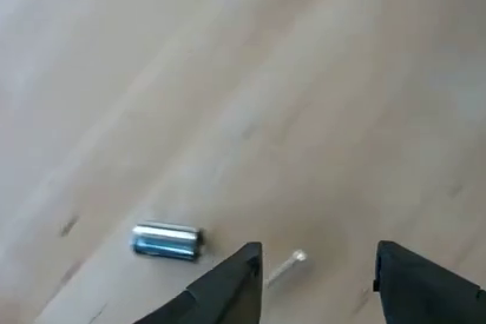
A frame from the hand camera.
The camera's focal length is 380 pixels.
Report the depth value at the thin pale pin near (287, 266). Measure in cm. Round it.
about 17 cm
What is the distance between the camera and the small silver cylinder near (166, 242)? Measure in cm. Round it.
about 17 cm
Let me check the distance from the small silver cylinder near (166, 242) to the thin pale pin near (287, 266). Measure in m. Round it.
about 0.05 m
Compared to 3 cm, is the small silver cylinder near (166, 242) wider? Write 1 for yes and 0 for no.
0
